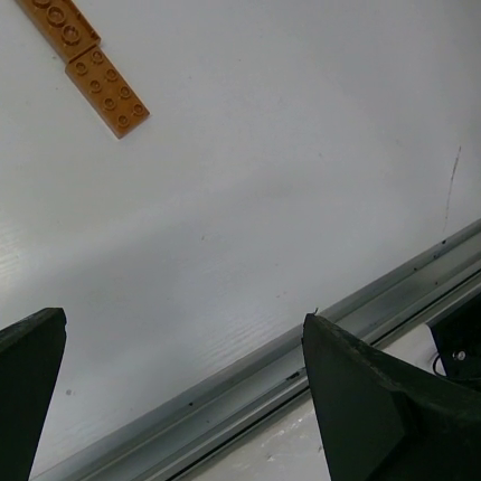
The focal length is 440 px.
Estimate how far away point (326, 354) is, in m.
0.121
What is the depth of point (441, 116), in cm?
47.8
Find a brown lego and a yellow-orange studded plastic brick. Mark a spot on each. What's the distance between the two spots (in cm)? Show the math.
Brown lego: at (93, 73), depth ≈ 33.0 cm
Yellow-orange studded plastic brick: at (58, 19), depth ≈ 32.3 cm
Difference across the image ≈ 4.4 cm
Depth difference = 33.0 - 32.3 = 0.7 cm
Total distance = √(difference across the image² + depth difference²) = √(4.4² + 0.7²) = 4.5 cm
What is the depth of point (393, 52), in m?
0.453
